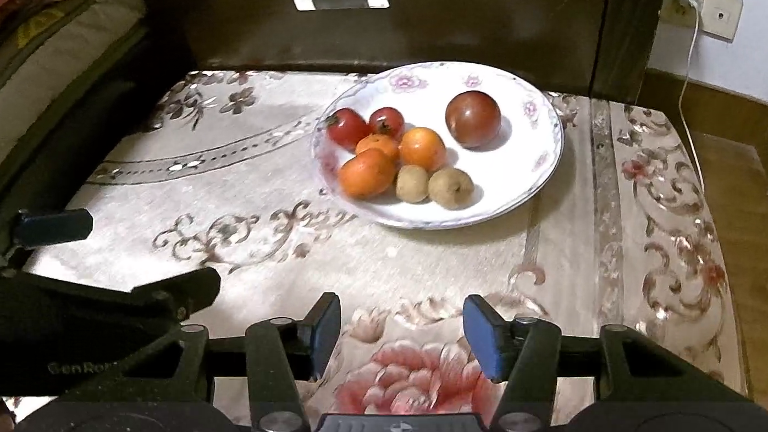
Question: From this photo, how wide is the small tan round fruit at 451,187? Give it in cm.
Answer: 2.8 cm or so.

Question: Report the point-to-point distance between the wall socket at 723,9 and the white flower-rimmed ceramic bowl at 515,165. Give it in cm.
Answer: approx 62.0 cm

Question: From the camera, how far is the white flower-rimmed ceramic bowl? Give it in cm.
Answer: 28.0 cm, roughly.

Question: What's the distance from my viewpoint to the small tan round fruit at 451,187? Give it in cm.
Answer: Looks like 24.9 cm.

